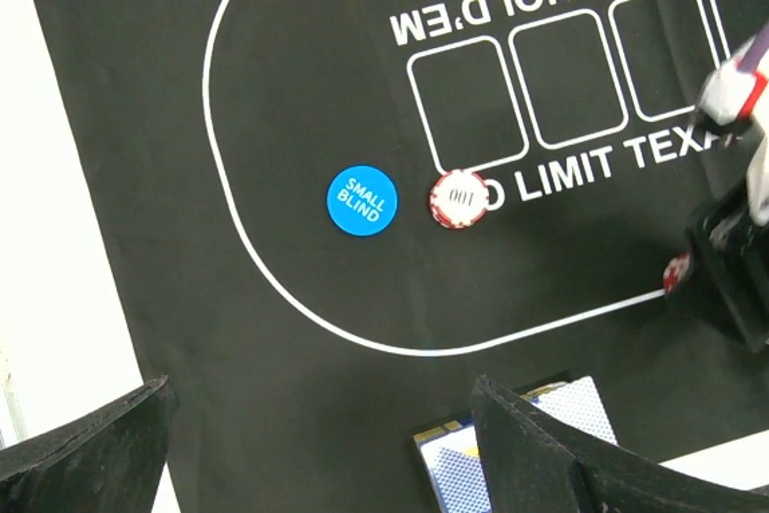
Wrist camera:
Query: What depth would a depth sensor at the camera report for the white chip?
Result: Its depth is about 37.4 cm.
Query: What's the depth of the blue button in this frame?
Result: Roughly 37.9 cm.
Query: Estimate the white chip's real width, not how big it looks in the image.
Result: Just about 4.1 cm.
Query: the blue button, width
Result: The blue button: about 5.0 cm.
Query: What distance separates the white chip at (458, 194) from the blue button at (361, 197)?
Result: roughly 7.0 cm
